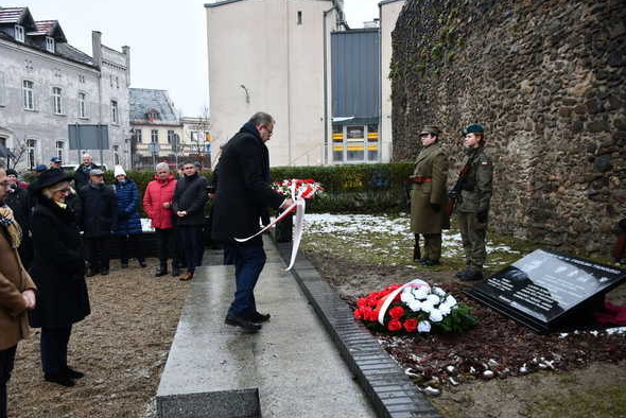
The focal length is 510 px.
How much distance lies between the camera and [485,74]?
11256 mm

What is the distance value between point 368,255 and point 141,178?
28.8 ft

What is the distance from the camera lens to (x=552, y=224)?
8772mm

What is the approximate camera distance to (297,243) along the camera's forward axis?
497 centimetres

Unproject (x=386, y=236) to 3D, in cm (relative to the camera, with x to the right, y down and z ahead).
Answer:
(161, 59, 1122)

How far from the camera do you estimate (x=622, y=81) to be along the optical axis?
715cm

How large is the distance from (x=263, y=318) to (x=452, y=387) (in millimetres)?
1990

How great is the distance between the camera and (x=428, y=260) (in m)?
7.69

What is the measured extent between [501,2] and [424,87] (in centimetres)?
539

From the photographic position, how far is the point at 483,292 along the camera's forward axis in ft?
18.1

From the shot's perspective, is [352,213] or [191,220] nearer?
[191,220]

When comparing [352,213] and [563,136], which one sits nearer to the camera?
[563,136]

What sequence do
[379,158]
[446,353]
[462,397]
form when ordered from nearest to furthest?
1. [462,397]
2. [446,353]
3. [379,158]

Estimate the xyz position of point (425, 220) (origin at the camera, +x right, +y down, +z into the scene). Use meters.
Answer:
(1.66, 0.16, 7.55)

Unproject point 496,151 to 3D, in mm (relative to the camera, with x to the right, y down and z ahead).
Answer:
(3820, -1206, 10720)

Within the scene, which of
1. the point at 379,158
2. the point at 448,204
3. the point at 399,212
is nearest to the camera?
the point at 448,204

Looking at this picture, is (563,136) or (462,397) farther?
(563,136)

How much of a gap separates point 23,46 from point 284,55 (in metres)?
14.2

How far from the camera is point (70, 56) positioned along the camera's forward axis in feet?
111

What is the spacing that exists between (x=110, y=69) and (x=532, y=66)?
35.1 m

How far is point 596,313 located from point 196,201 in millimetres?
5725

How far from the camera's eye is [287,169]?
1621cm

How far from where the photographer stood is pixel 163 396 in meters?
3.37
